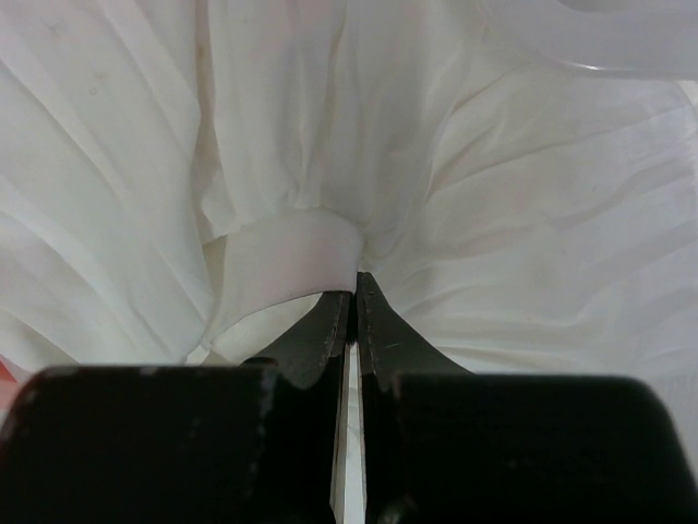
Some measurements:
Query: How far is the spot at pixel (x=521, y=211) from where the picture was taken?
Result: Approx. 19.2cm.
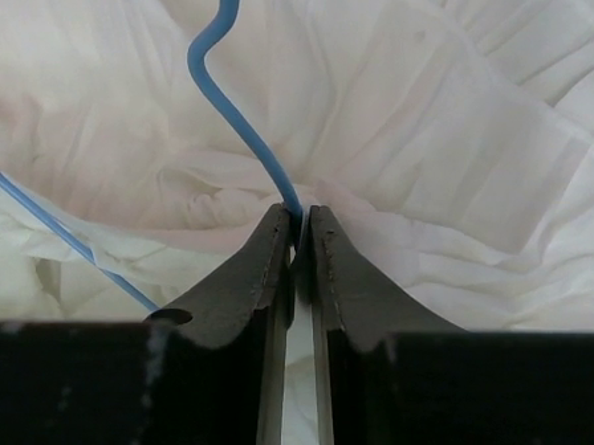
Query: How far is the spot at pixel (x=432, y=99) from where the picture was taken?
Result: Approx. 22.8cm.
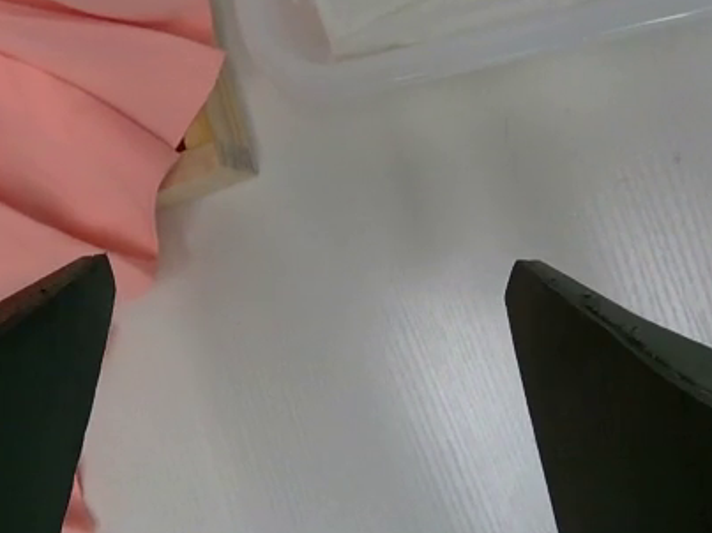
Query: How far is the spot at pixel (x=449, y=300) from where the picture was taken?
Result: Approx. 38.2cm.
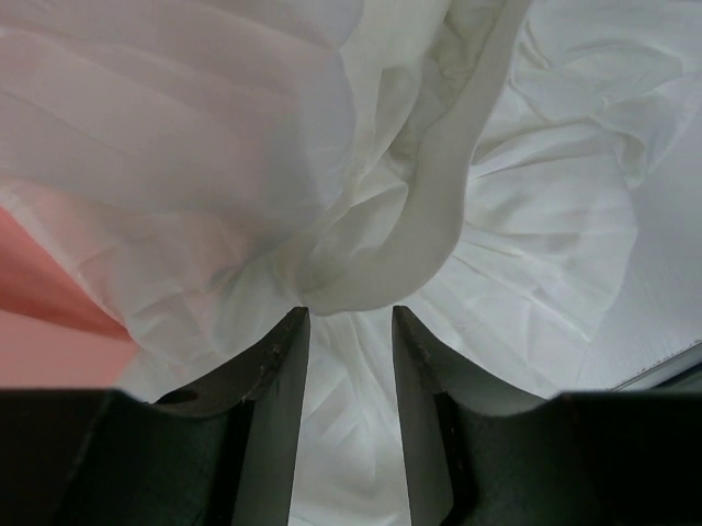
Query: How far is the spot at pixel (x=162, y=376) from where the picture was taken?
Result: Approx. 19.9cm.
